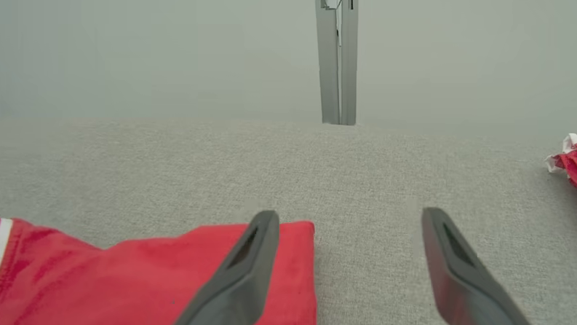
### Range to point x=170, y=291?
~20.6 cm.

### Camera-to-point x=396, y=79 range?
~70.3 cm.

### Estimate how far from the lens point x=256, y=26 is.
~74.8 cm.

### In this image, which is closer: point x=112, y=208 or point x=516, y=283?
Point x=516, y=283.

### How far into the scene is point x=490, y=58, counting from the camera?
~62.7 cm.

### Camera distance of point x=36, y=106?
~106.7 cm.

